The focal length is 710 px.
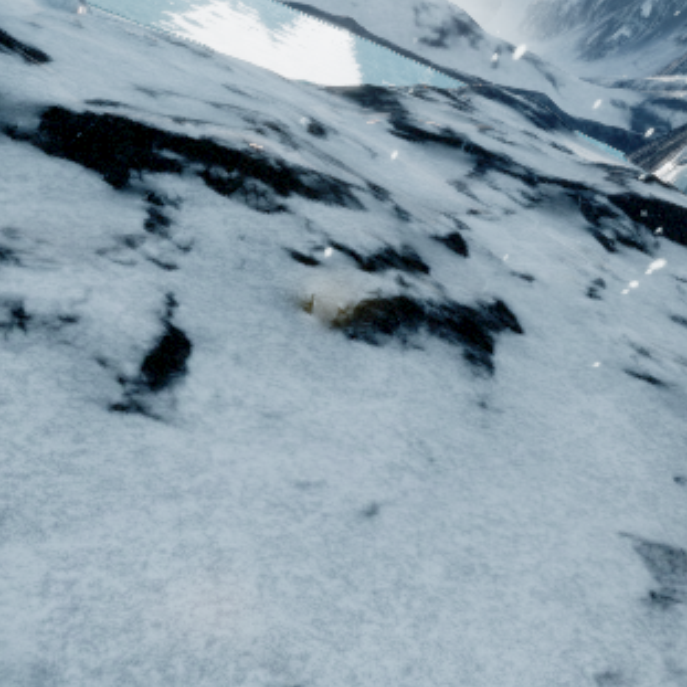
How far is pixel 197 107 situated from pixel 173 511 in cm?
637

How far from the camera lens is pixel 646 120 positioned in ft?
146

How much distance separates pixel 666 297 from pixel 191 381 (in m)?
8.45

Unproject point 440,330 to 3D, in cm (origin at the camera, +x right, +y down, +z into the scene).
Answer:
(80, -8, 615)

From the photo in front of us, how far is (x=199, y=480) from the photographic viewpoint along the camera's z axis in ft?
11.0

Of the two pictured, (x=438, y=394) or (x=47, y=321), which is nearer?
(x=47, y=321)

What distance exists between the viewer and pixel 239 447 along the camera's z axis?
3.71 metres

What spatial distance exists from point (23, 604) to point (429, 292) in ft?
15.7

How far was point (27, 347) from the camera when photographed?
3.59 m

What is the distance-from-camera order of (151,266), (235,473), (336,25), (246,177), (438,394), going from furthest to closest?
(336,25) → (246,177) → (438,394) → (151,266) → (235,473)

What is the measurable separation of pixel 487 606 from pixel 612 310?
6.33m

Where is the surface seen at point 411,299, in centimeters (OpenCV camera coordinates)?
(56, -34, 627)

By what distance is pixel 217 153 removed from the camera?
6.68m

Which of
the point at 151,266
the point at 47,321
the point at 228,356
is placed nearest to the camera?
the point at 47,321

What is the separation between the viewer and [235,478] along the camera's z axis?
11.4ft

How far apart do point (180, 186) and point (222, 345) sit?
2188 mm

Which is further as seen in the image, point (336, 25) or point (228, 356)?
point (336, 25)

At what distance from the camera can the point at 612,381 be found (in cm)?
711

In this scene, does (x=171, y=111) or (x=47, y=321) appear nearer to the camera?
(x=47, y=321)

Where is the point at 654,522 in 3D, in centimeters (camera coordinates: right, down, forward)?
(211, 125, 493)

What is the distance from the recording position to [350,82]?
2264cm

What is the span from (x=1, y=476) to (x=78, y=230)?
250 centimetres

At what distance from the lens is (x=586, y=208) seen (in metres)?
12.5
